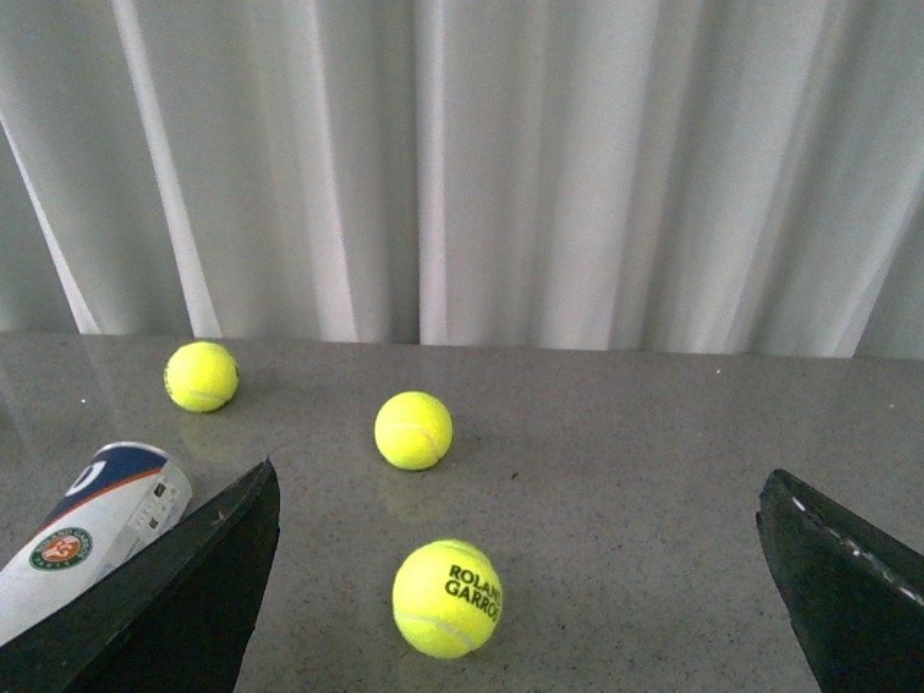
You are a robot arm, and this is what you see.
After a 10 cm push forward along its pointing axis, is the end effector still shy of the can at (133, 491)? -> yes
how much do i slide the jaws over and up or down so they're lined up on the can at (133, 491) -> 23.5 cm left, then 20.8 cm down
